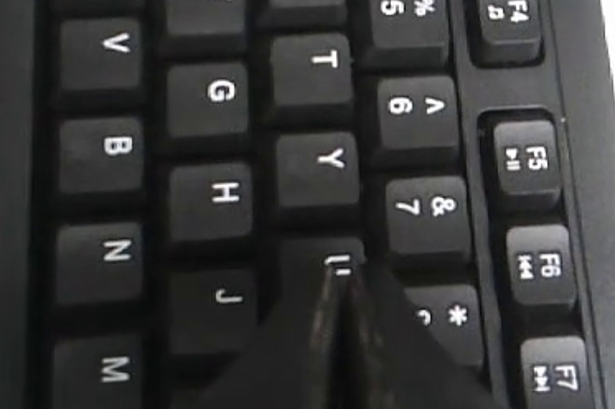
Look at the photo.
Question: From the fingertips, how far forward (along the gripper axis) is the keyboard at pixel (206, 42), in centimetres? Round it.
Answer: 5cm forward.

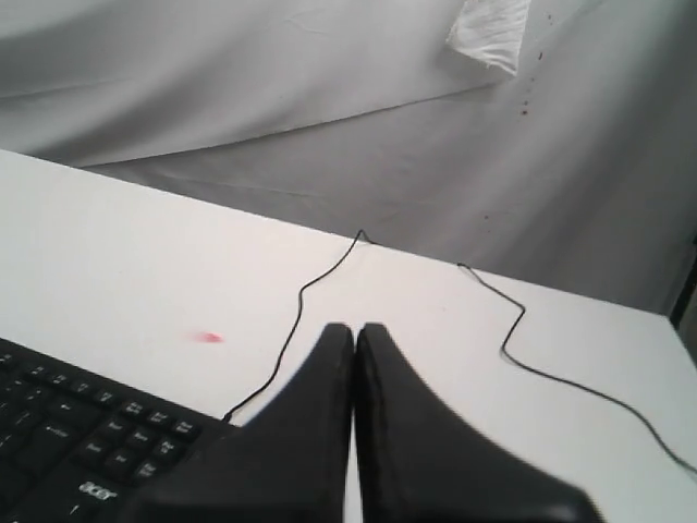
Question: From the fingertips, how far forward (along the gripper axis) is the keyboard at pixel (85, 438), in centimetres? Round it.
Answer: 17cm forward.

